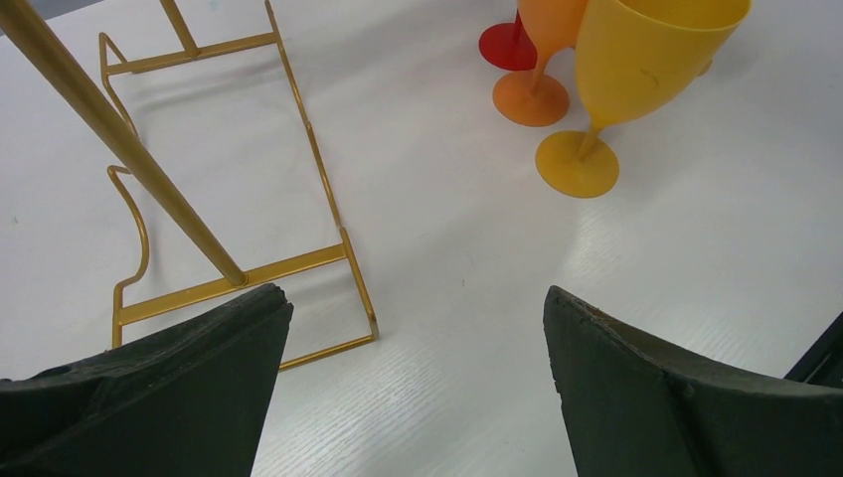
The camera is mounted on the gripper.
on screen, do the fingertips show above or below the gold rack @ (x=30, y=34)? below
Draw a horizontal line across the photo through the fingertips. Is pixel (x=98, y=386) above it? no
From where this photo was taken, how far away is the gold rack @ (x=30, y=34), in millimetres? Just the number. 118
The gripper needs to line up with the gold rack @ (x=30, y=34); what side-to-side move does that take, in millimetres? 105 left
